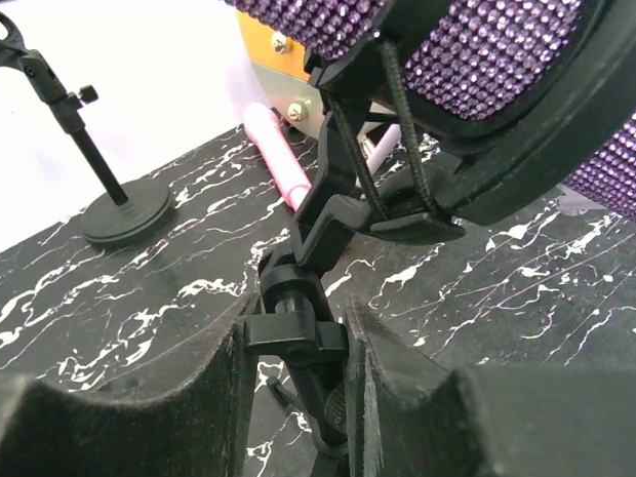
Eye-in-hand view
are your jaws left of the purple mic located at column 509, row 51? Yes.
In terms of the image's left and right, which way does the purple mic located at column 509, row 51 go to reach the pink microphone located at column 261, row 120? Left.
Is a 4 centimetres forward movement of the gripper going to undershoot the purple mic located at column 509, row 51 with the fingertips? No.
